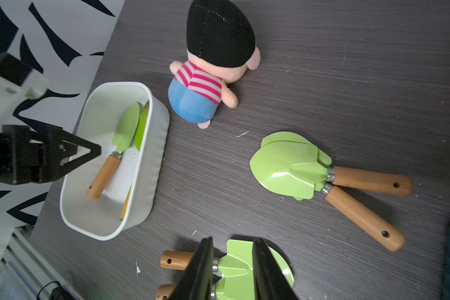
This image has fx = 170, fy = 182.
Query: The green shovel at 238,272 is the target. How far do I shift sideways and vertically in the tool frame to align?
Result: right by 0.2 centimeters / down by 17.1 centimeters
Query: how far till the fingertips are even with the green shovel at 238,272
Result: 8.4 centimeters
